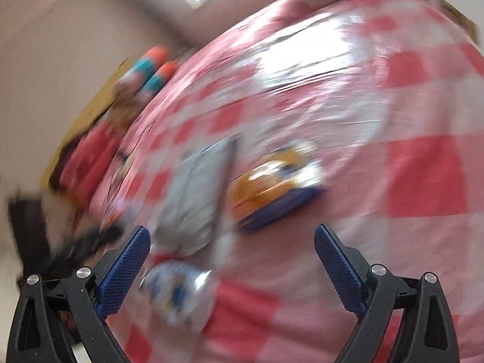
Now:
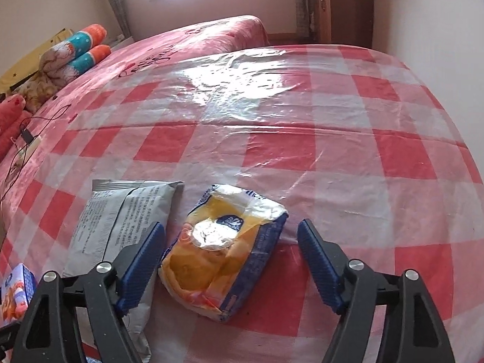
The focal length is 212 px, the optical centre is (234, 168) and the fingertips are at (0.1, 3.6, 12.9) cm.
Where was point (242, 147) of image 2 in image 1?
[277, 102]
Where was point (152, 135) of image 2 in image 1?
[220, 115]
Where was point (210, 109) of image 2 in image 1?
[257, 84]
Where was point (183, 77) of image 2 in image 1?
[238, 68]
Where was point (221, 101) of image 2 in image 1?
[265, 76]
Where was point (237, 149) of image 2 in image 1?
[273, 105]
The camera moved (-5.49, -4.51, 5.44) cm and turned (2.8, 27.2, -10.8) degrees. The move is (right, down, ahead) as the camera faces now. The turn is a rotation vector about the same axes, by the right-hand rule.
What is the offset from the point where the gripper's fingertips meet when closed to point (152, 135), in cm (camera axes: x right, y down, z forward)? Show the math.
Same point in image 1: (220, 115)
Lens distortion: too large to triangulate
Depth by eye: about 21.3 cm
Right of the camera: about -8.8 cm
Down from the camera: about -3.5 cm
From the fingertips = (right, down, depth) - fingertips = (-8.8, -3.5, 21.3) - (0.1, 3.6, 12.9) = (-8.9, -7.1, 8.4) cm
Between the fingers? no
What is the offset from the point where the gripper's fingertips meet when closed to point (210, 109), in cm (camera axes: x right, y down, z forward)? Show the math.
Same point in image 1: (257, 84)
Lens distortion: too large to triangulate
Depth by eye: about 22.1 cm
Right of the camera: about -2.6 cm
Down from the camera: about -6.5 cm
From the fingertips = (right, down, depth) - fingertips = (-2.6, -6.5, 22.1) - (0.1, 3.6, 12.9) = (-2.7, -10.1, 9.2) cm
Between the fingers? no
